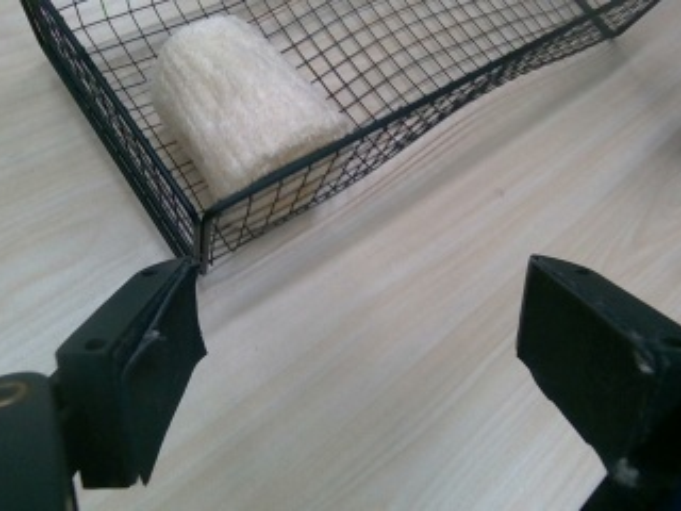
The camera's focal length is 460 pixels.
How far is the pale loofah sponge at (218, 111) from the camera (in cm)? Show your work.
Physical size ≈ 5.6 cm
Edge pixels: (177, 140), (288, 64)
Size in the image = √((288 - 177)² + (140 - 64)²) = 135 px
Depth = focal length · physical size / size in the image = 460 · 5.6 / 135 = 19.1 cm
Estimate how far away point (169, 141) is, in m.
0.231
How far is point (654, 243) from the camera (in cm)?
30.0
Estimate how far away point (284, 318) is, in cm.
22.3
